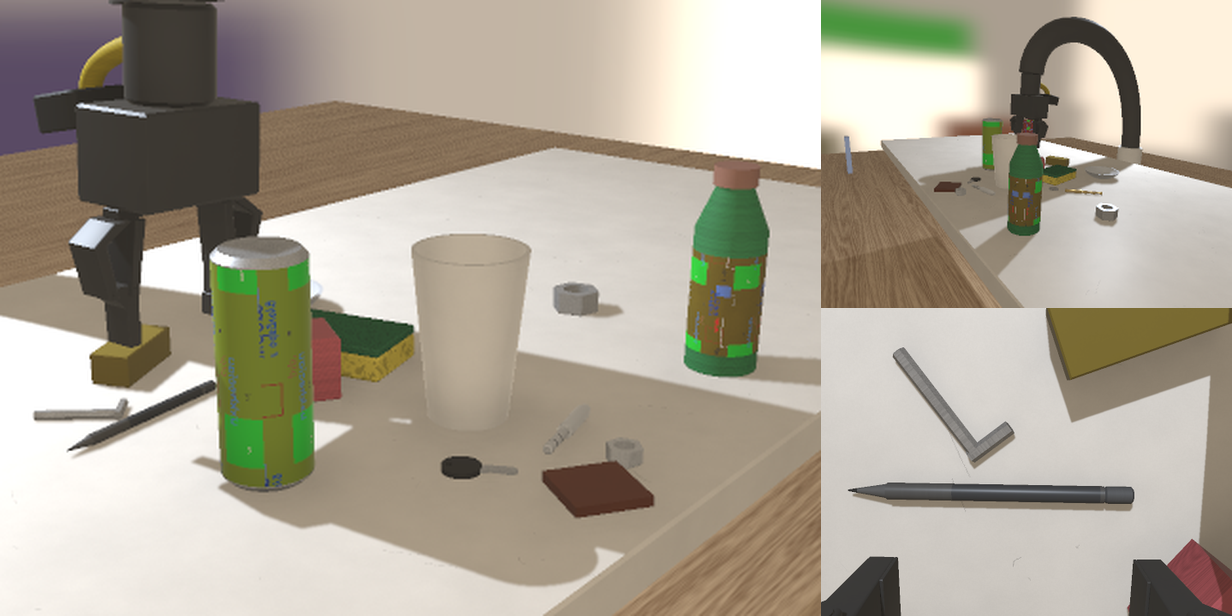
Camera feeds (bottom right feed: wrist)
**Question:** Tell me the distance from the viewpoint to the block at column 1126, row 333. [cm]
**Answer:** Maybe 14.5cm.

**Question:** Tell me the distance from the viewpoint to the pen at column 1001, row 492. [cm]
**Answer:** Maybe 17.4cm.

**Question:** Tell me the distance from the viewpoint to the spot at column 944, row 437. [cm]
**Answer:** Maybe 17.8cm.

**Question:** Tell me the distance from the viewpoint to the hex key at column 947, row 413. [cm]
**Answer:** Maybe 17.0cm.

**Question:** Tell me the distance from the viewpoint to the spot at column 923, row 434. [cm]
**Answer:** Maybe 17.8cm.

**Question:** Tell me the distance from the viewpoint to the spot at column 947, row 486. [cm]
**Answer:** Maybe 17.6cm.

